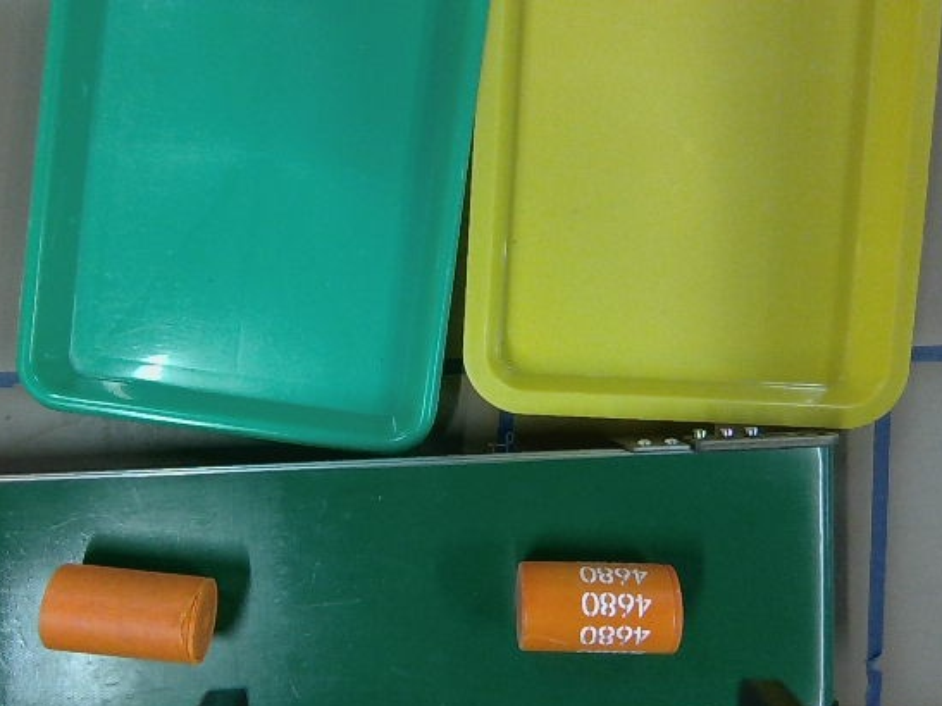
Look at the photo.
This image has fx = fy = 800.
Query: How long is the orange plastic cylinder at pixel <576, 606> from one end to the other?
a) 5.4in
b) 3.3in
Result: b
